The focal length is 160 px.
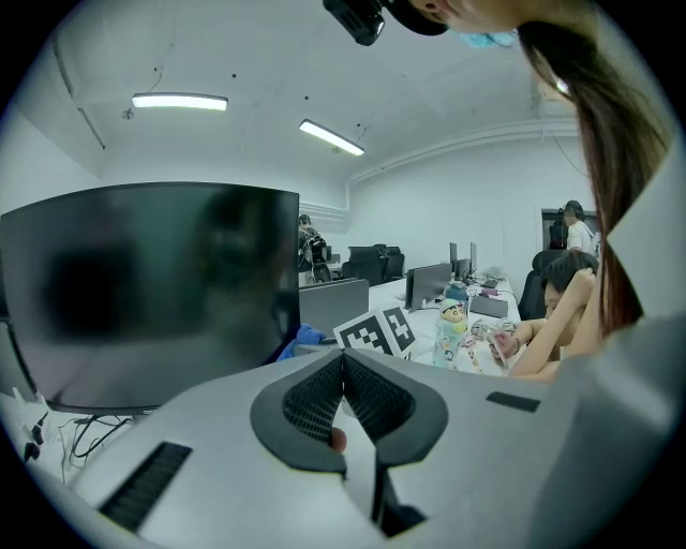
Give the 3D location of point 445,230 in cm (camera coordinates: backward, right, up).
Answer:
(-234.0, 168.4, 68.7)

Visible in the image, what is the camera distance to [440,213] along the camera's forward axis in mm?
2367

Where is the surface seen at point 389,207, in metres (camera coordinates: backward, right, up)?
(-3.050, 0.954, 1.295)

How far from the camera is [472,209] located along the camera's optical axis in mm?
1980

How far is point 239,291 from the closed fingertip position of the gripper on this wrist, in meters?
0.198

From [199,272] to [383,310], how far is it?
247 millimetres

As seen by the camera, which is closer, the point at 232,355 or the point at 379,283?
the point at 232,355

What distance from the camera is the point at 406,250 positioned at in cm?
290.1

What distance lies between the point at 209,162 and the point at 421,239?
397.9 centimetres

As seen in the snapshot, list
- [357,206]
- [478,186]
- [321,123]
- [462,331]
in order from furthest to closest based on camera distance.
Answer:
1. [357,206]
2. [321,123]
3. [478,186]
4. [462,331]

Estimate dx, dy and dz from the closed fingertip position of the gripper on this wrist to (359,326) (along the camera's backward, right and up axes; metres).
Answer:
(-0.074, 0.013, -0.011)

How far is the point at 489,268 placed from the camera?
188.2 cm

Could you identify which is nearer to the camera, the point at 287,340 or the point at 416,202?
the point at 287,340

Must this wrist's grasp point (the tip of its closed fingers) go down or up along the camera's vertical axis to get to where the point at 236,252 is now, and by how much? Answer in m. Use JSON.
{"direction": "up", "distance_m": 0.082}

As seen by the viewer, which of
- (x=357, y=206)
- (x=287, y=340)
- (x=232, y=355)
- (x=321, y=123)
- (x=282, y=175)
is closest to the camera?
(x=232, y=355)

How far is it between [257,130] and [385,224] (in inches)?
116.80

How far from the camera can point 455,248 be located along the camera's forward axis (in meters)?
1.818

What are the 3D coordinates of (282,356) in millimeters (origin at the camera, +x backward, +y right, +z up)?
(-265, -108, -153)

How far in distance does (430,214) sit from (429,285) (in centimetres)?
209.5

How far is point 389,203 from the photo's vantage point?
119.70 inches

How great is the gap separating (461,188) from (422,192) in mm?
665

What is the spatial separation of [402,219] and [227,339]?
3.180 metres

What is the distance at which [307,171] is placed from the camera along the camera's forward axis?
3.144 metres

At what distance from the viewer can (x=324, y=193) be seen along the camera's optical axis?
3461 millimetres

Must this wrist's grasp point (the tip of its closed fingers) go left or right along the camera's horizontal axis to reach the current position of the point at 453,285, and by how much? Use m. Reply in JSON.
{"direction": "right", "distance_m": 0.339}

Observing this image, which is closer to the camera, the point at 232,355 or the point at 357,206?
the point at 232,355

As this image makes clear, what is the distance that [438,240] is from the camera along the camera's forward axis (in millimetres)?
2442
